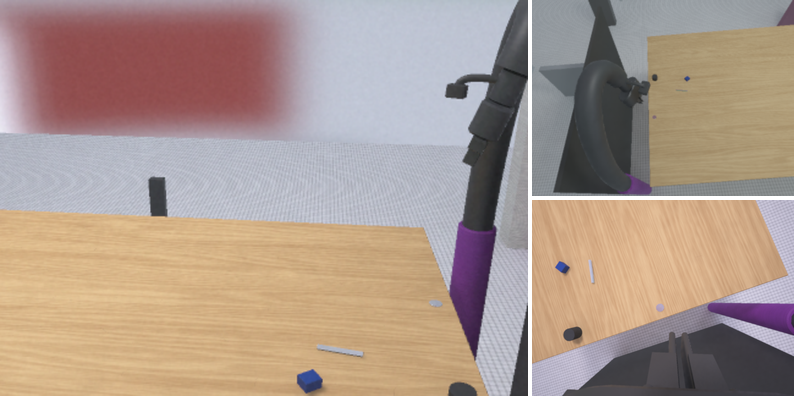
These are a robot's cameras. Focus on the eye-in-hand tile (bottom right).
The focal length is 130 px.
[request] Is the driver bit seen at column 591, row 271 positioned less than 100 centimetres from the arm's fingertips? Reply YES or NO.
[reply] YES
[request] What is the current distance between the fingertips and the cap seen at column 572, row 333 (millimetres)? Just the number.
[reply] 402
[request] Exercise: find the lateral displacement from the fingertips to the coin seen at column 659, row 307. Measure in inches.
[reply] 1.3 to the left
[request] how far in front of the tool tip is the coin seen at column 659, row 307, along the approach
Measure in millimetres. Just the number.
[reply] 264
